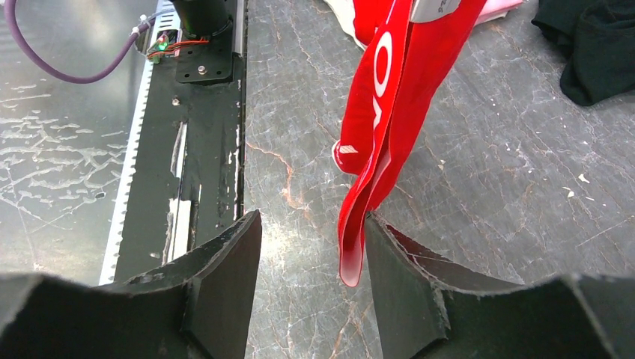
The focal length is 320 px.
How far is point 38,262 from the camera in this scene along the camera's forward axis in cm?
30.8

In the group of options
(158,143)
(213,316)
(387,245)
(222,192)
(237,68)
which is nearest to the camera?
(213,316)

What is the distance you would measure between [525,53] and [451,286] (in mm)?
457

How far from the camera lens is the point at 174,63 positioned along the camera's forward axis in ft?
1.368

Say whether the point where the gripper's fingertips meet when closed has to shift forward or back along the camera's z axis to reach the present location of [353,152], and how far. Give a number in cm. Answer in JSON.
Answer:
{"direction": "forward", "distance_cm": 9.5}

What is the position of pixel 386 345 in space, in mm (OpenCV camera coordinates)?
(23, 54, 105)

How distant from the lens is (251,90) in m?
0.397

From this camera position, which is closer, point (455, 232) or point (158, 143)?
point (455, 232)

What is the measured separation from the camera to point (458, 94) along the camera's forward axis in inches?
15.08

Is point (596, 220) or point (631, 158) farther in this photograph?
point (631, 158)

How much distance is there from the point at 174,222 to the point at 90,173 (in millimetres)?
119

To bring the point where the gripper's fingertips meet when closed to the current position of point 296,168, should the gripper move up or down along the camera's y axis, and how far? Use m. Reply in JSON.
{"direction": "up", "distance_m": 0.030}

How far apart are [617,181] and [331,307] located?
317mm

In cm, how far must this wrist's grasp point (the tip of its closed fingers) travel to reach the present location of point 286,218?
17.6

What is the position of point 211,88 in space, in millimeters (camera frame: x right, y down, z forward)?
(-129, -114, 398)

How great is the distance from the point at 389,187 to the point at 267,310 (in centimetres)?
19.5

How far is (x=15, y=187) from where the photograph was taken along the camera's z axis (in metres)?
0.346

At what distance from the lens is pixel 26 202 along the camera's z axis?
0.337 m

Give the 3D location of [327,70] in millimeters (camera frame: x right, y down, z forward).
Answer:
(15, -139, 408)

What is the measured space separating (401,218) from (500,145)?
14.2 cm

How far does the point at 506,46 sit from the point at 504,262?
0.285 meters

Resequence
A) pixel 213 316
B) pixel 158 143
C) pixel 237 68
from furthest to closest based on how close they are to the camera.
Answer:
pixel 237 68 > pixel 158 143 > pixel 213 316

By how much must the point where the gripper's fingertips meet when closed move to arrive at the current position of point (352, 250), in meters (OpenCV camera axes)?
(0.020, 0.018, 0.011)

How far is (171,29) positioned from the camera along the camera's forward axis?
45.0cm

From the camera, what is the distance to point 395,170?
0.138 metres

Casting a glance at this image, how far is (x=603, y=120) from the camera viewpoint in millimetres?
360

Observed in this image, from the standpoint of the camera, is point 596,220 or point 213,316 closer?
point 213,316
